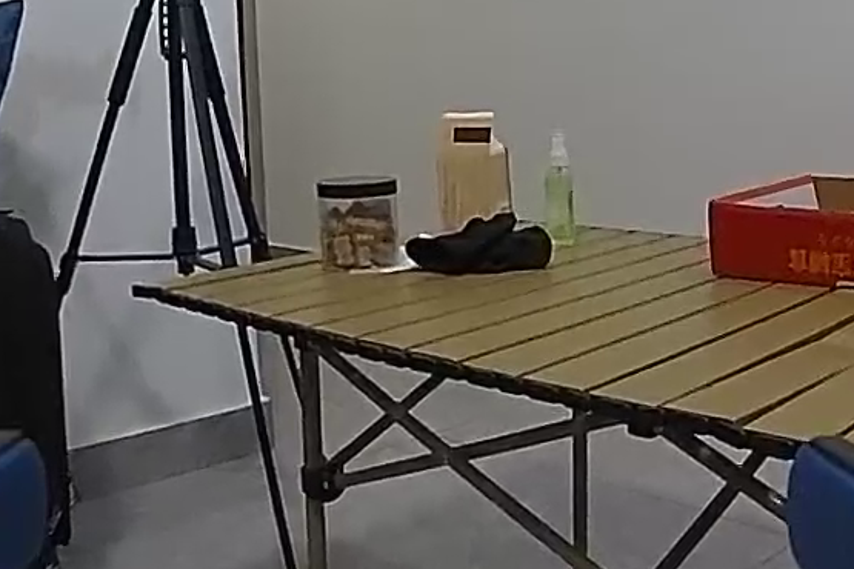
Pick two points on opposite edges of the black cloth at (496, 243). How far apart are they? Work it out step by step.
Real span: about 14.8 cm
Endpoints: (407, 250), (551, 239)
Span in the image = sqrt((551 - 407)^2 + (250 - 239)^2) = 144 px
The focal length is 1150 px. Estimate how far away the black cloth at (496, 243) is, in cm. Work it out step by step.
Distance = focal length * real span / span in the image = 1150 * 14.8 / 144 = 118.2 cm
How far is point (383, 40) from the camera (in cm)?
338.0
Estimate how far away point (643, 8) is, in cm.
264.5
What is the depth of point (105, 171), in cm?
187.0
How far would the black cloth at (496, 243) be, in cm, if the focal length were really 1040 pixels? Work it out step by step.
Distance = focal length * real span / span in the image = 1040 * 14.8 / 144 = 106.9 cm
